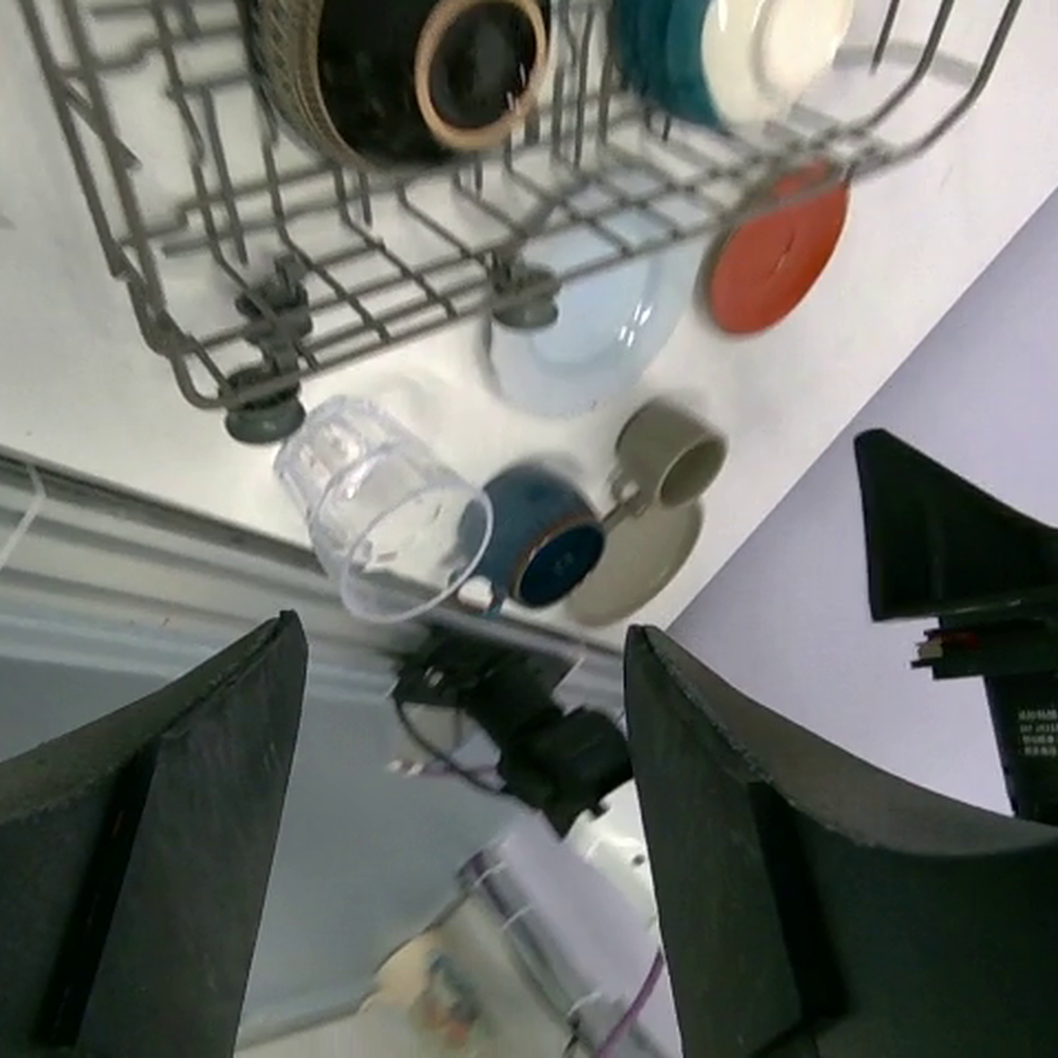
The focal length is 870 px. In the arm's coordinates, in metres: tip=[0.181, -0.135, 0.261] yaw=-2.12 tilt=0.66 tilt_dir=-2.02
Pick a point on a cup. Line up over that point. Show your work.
Cup: at (547, 541)
Spot straight below the gripper: (28, 141)
Gap right in the image: about 0.187 m
Gap up in the image: about -0.262 m
Image right, in the arm's axes = (cos(yaw), sin(yaw)) = (cos(-2.12), sin(-2.12)) = (-0.522, -0.853)
Image up, in the arm's axes = (-sin(yaw), cos(yaw)) = (0.853, -0.522)
Move = gap right * image right + gap up * image up = 0.187 * (-0.522, -0.853) + (-0.262) * (0.853, -0.522) = (-0.321, -0.023) m
Target = tip + move = (0.181, -0.135) + (-0.321, -0.023) = (-0.140, -0.158) m
Length of the move = sqrt((-0.321)^2 + (-0.023)^2) = 0.322 m
Lined up before the move (within 0.02 m)? 0.322 >= 0.02, so no
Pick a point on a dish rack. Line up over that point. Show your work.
Dish rack: at (272, 265)
Spot straight below the gripper: (28, 141)
Gap right in the image: about 0.075 m
Gap up in the image: about -0.068 m
Image right, in the arm's axes = (cos(yaw), sin(yaw)) = (cos(-2.12), sin(-2.12)) = (-0.522, -0.853)
Image up, in the arm's axes = (-sin(yaw), cos(yaw)) = (0.853, -0.522)
Move = gap right * image right + gap up * image up = 0.075 * (-0.522, -0.853) + (-0.068) * (0.853, -0.522) = (-0.097, -0.028) m
Target = tip + move = (0.181, -0.135) + (-0.097, -0.028) = (0.084, -0.163) m
Length of the move = sqrt((-0.097)^2 + (-0.028)^2) = 0.101 m
Lined up before the move (within 0.02 m)? 0.101 >= 0.02, so no
